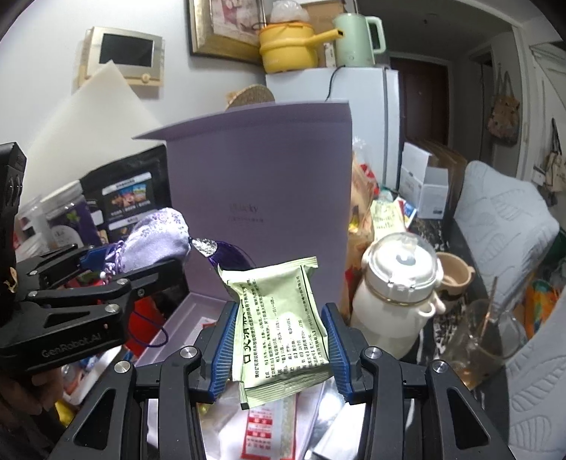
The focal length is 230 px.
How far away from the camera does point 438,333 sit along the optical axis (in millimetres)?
270

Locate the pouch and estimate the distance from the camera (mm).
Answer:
(155, 246), 139 mm

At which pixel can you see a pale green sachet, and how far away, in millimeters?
[282, 328], 103 millimeters

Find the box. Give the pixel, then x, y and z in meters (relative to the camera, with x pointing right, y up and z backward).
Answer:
(188,313), at (-0.143, -0.125, -0.313)

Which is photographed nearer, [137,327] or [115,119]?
[137,327]

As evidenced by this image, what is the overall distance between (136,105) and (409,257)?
57.5 centimetres

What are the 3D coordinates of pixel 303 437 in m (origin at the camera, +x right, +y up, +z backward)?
(0.022, -0.220, -0.172)

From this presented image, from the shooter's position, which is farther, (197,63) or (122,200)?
(197,63)

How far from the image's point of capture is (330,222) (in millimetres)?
222

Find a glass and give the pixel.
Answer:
(485, 340)

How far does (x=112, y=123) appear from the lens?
34.3 centimetres

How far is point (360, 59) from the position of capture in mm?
639

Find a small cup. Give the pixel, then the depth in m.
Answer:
[453,276], 0.295 m

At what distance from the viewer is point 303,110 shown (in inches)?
6.57

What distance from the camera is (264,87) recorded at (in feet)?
1.61

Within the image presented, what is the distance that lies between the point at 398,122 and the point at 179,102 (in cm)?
72.0

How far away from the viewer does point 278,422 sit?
0.594ft

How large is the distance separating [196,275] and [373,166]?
29.35 inches

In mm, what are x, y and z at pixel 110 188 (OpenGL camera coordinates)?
(-250, 66, -265)

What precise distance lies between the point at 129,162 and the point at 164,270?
233 millimetres

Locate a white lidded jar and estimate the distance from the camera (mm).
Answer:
[395,291], 194 mm

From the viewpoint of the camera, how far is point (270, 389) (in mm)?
88

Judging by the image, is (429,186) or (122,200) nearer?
(122,200)
